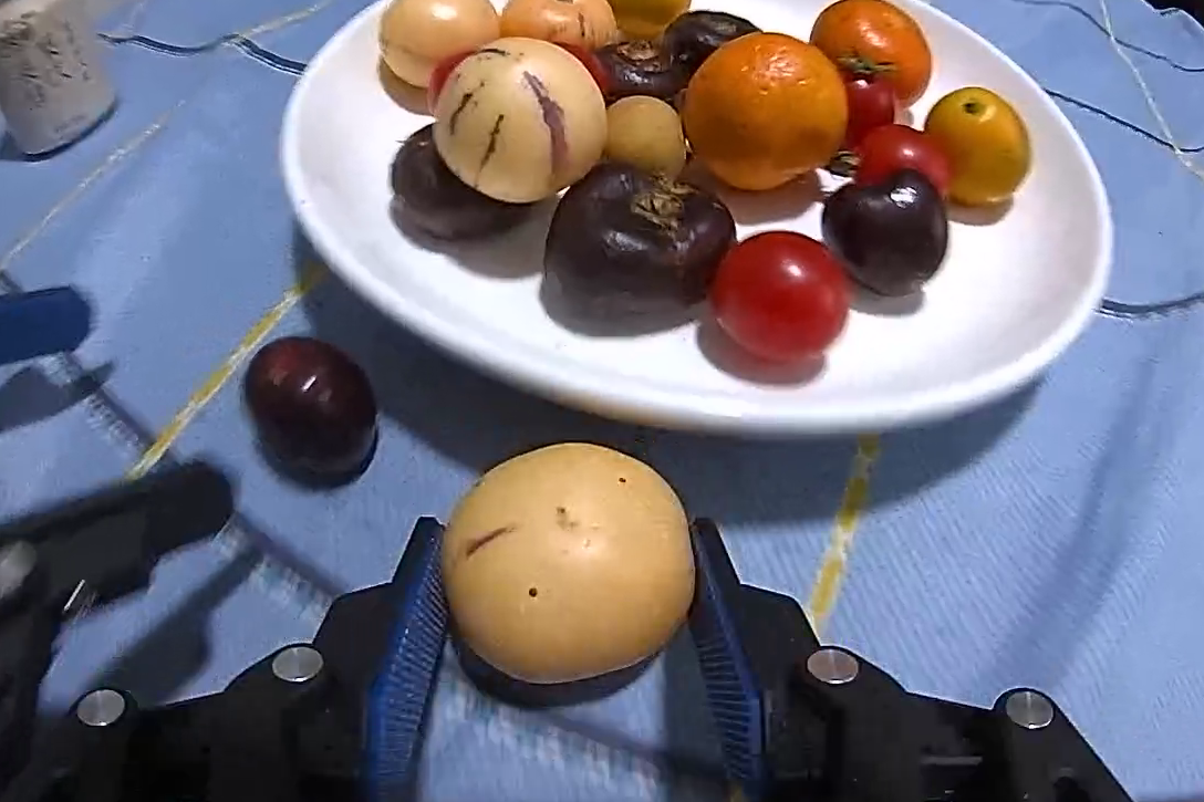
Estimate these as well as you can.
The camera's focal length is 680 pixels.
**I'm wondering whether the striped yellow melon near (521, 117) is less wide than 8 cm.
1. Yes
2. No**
1.

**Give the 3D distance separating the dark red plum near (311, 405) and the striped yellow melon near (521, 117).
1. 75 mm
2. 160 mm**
1.

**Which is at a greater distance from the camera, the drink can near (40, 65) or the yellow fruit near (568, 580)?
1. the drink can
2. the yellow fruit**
1.

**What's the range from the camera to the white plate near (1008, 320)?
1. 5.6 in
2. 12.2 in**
1.

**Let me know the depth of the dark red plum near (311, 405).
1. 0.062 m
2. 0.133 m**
2.

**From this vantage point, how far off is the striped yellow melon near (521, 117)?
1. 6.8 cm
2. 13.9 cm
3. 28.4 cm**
2.

